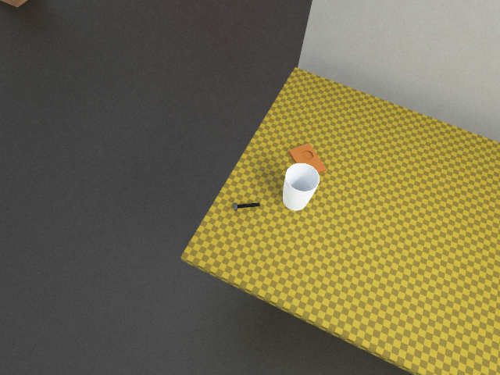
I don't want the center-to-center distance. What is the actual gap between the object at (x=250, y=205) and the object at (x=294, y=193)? Roughly 5.7 centimeters.
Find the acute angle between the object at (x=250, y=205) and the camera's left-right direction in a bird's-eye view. Roughly 8°.
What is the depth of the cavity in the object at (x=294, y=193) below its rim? Roughly 9.3 centimeters.
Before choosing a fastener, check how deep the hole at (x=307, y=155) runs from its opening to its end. Roughly 0.6 centimeters.
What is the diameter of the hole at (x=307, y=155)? Roughly 3.1 centimeters.
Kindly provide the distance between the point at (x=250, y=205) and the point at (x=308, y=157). Roughly 21.1 centimeters.
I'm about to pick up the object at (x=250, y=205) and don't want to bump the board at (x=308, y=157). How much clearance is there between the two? Roughly 13.7 centimeters.
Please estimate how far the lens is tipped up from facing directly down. Roughly 31°.
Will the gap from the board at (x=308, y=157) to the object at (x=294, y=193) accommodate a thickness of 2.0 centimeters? Yes.
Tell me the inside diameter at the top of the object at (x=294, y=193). Roughly 7.1 centimeters.
